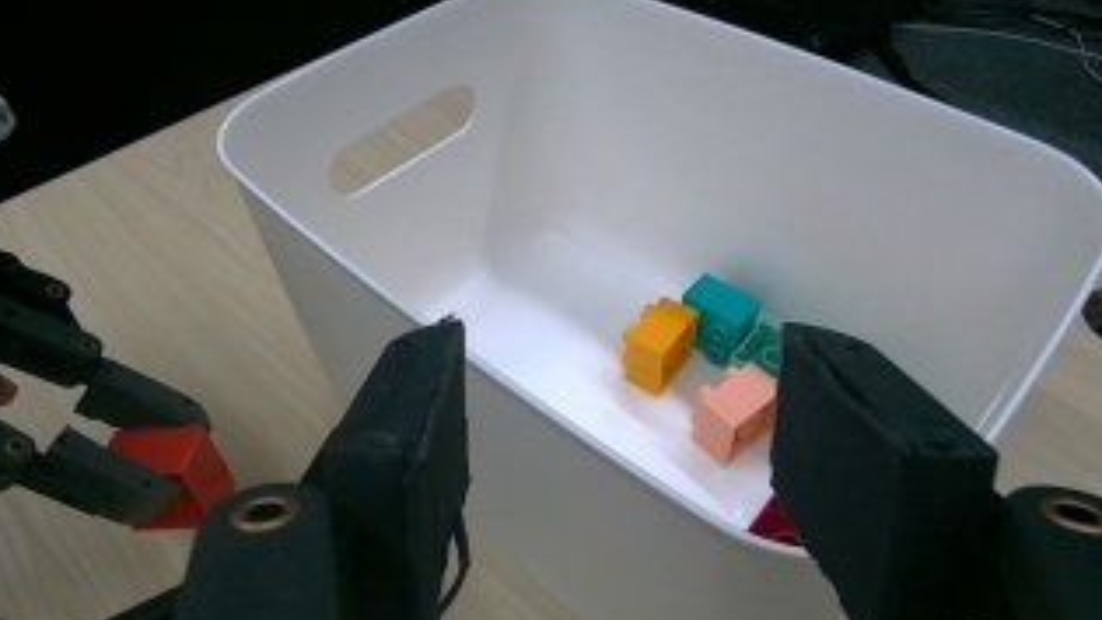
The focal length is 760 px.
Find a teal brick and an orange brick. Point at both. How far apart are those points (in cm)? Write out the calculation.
Teal brick: pixel (722, 320), depth ≈ 34.7 cm
Orange brick: pixel (655, 345), depth ≈ 33.5 cm
Offset across the image ≈ 3.4 cm
Depth offset = 34.7 - 33.5 = 1.2 cm
Total distance = √(offset across the image² + depth offset²) = √(3.4² + 1.2²) = 3.6 cm
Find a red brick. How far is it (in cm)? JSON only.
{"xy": [201, 474], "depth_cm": 24.9}
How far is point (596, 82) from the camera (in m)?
0.356
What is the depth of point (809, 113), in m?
0.294
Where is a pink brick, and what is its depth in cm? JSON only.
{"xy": [732, 411], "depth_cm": 31.1}
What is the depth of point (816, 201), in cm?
31.4
